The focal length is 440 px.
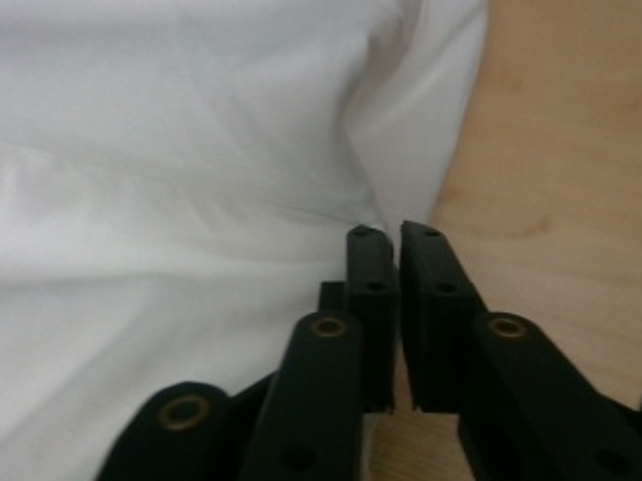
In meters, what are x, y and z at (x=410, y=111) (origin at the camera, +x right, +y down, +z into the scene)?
(0.037, -0.054, 0.180)

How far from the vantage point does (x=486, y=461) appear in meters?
0.067

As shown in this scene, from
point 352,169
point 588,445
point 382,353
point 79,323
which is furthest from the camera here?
point 352,169

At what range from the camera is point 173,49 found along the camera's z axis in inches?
7.62

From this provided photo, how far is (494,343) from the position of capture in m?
0.067

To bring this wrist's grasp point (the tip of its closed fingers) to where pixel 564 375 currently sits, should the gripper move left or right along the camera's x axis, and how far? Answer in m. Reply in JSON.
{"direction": "right", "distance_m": 0.018}

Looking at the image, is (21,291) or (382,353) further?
(21,291)

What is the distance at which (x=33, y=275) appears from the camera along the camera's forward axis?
0.148 m

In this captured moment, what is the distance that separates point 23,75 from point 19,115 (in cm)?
1.9

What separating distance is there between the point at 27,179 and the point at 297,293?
11.9 cm

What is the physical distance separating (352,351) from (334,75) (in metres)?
0.138

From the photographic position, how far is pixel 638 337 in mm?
138

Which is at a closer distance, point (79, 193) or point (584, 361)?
point (584, 361)

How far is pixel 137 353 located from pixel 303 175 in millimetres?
83

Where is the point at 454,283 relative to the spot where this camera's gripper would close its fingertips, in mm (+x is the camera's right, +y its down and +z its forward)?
(9, 2, -32)

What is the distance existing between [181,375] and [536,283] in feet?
0.384

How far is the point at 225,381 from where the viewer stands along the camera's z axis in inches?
4.55

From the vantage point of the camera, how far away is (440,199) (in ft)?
0.526

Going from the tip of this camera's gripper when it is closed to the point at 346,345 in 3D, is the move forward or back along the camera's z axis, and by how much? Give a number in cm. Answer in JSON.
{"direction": "back", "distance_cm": 4.3}

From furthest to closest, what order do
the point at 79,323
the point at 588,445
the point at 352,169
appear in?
the point at 352,169, the point at 79,323, the point at 588,445

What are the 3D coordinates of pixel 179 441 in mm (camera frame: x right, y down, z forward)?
(-17, 25, 55)

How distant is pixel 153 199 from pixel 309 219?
0.060 metres

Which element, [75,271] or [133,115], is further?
[133,115]

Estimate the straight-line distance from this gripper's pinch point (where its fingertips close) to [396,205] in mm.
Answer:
58

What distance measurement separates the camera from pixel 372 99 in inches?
7.16

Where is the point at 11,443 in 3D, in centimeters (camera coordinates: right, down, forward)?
(-7.5, 5.0, 11.0)

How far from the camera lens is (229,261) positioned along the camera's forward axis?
0.491 feet
